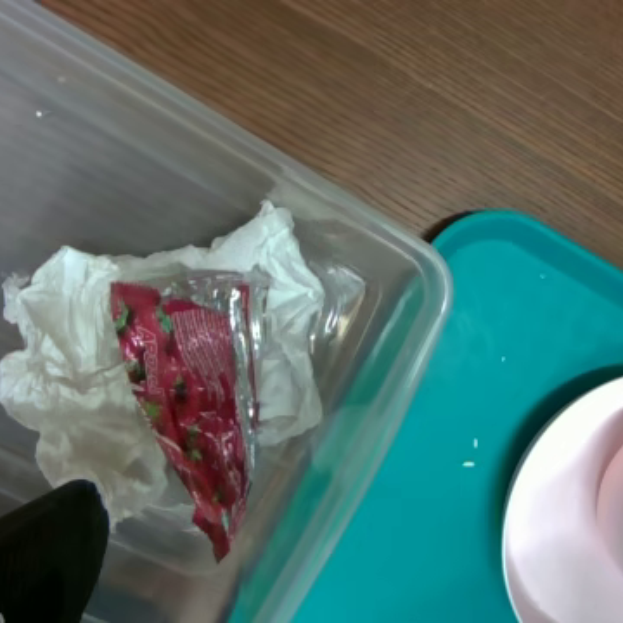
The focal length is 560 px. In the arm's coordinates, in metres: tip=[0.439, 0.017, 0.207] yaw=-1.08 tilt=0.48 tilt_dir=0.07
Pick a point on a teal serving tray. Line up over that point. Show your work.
Teal serving tray: pixel (559, 326)
Where the gripper would land: (297, 375)
Error right in the image: about 0.155 m
Error up in the image: about 0.021 m
Image right, in the arm's axes = (cos(yaw), sin(yaw)) = (cos(-1.08), sin(-1.08)) = (0.471, -0.882)
Image up, in the arm's axes = (-sin(yaw), cos(yaw)) = (0.882, 0.471)
Move = error right * image right + error up * image up = 0.155 * (0.471, -0.882) + 0.021 * (0.882, 0.471) = (0.092, -0.127) m
New position = tip + move = (0.439, 0.017) + (0.092, -0.127) = (0.531, -0.110) m
Distance to move = sqrt(0.092^2 + (-0.127)^2) = 0.157 m
Lined up before moving (within 0.02 m)? 0.157 >= 0.02, so no
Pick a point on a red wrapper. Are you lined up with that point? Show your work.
Red wrapper: pixel (187, 326)
Where the gripper would land: (297, 375)
Error right in the image: about -0.047 m
Error up in the image: about 0.024 m
Image right, in the arm's axes = (cos(yaw), sin(yaw)) = (cos(-1.08), sin(-1.08)) = (0.471, -0.882)
Image up, in the arm's axes = (-sin(yaw), cos(yaw)) = (0.882, 0.471)
Move = error right * image right + error up * image up = -0.047 * (0.471, -0.882) + 0.024 * (0.882, 0.471) = (-0.001, 0.053) m
New position = tip + move = (0.439, 0.017) + (-0.001, 0.053) = (0.438, 0.070) m
Distance to move = sqrt((-0.001)^2 + 0.053^2) = 0.053 m
Lined up (within 0.02 m)? 0.053 >= 0.02, so no
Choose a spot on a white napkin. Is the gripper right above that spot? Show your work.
White napkin: pixel (64, 391)
Where the gripper would land: (297, 375)
Error right in the image: about -0.102 m
Error up in the image: about -0.006 m
Image right, in the arm's axes = (cos(yaw), sin(yaw)) = (cos(-1.08), sin(-1.08)) = (0.471, -0.882)
Image up, in the arm's axes = (-sin(yaw), cos(yaw)) = (0.882, 0.471)
Move = error right * image right + error up * image up = -0.102 * (0.471, -0.882) + (-0.006) * (0.882, 0.471) = (-0.053, 0.087) m
New position = tip + move = (0.439, 0.017) + (-0.053, 0.087) = (0.386, 0.104) m
Distance to move = sqrt((-0.053)^2 + 0.087^2) = 0.102 m
Lined up (within 0.02 m)? 0.102 >= 0.02, so no
